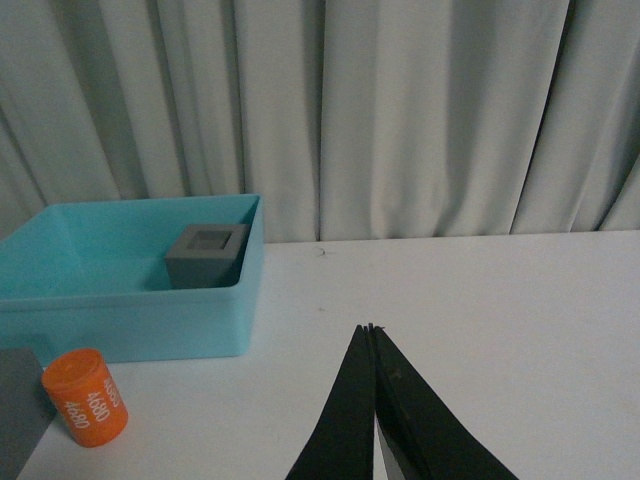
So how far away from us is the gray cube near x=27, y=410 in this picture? 35.6 cm or so.
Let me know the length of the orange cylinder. Approximately 9.1 cm.
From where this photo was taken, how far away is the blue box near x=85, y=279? 59.7 cm, roughly.
